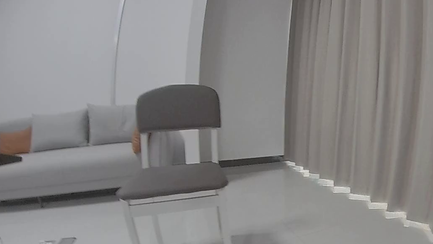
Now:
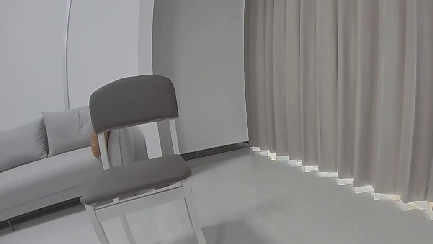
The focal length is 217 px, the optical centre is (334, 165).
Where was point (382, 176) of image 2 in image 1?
[415, 203]
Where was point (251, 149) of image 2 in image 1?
[286, 163]
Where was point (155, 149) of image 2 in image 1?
[193, 155]
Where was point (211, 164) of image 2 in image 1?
[245, 173]
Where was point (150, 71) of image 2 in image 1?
[196, 80]
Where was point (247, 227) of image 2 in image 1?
[274, 241]
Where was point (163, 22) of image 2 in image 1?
[212, 34]
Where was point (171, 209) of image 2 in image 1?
[202, 213]
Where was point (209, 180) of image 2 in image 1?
[241, 189]
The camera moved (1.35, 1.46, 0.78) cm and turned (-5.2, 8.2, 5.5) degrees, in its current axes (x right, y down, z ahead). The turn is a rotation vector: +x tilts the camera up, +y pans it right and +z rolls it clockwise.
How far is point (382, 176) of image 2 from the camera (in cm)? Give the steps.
Match in image 1: (415, 203)
Lens distortion: small
Without the rotation = (415, 203) rotated by (5.2, -8.2, -5.5) degrees = (383, 176)
Disparity in x = 383 - 382 = 1 px, too small to triangulate
Depth ≈ 140.0 cm
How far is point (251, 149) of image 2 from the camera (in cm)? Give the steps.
Match in image 1: (286, 163)
Lens distortion: small
Without the rotation = (286, 163) rotated by (5.2, -8.2, -5.5) degrees = (251, 149)
Disparity in x = 251 - 251 = 0 px, too small to triangulate
Depth ≈ 273.4 cm
